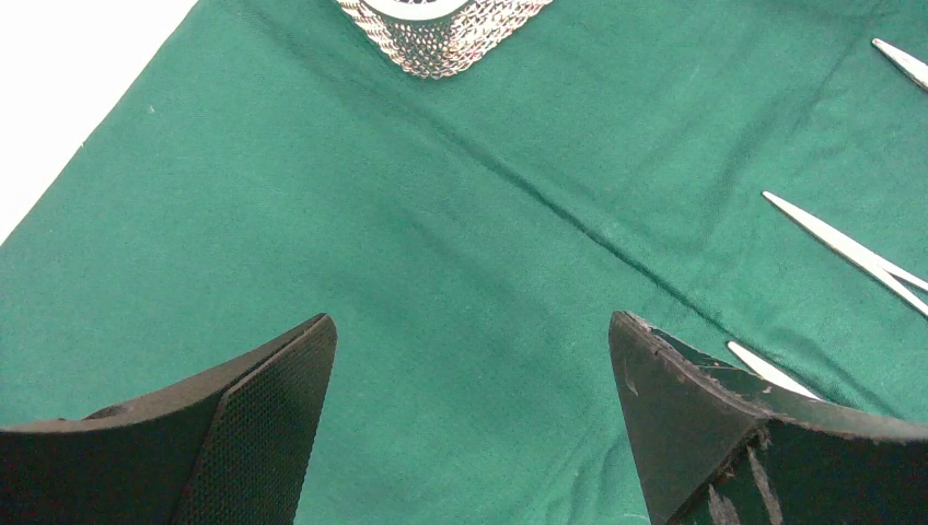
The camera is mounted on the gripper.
With 4 cm more along my pointing direction, would I still be short of the scissors at [878, 267]? Answer yes or no. yes
State whether the tweezers at [906, 62] appears left or right of the gripper. right
Is the tweezers at [906, 62] still farther away than 10 cm along the line the tool tip is pointing? Answer yes or no. yes
